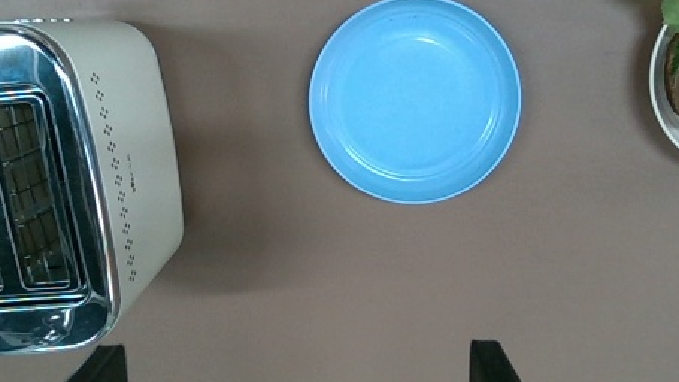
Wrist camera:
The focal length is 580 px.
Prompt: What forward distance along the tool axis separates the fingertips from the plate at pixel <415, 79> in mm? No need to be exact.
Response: The plate at pixel <415, 79>: 400 mm.

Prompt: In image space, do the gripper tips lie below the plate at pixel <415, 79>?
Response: Yes.

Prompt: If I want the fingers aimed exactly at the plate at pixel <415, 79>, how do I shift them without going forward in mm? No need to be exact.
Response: Just 83 mm right and 80 mm up.

